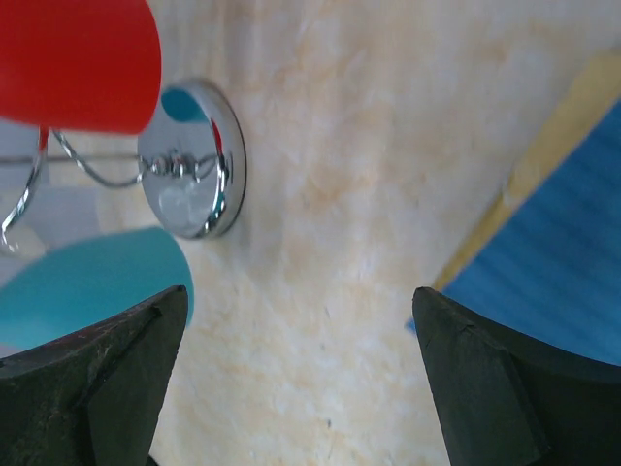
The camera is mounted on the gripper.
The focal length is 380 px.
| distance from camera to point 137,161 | 17 inches |
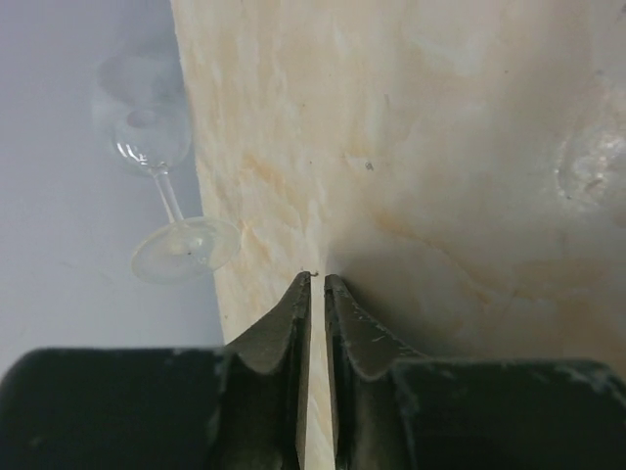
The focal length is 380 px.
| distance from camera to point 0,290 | 14 inches |
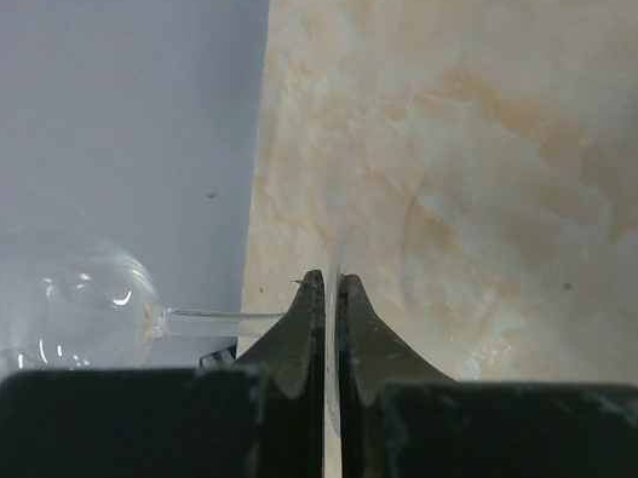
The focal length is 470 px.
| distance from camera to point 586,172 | 5 inches |
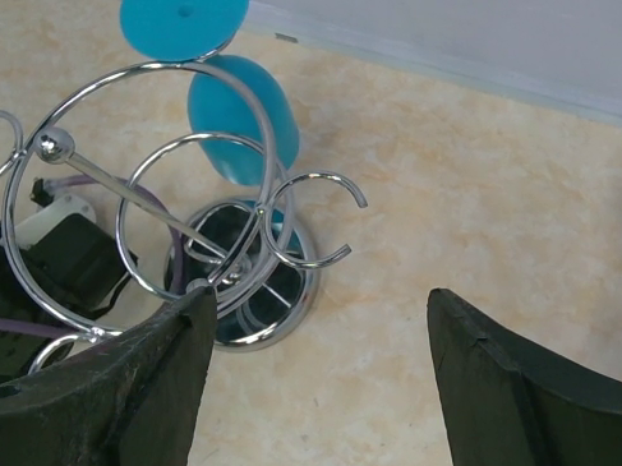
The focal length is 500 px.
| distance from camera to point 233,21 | 11 inches |
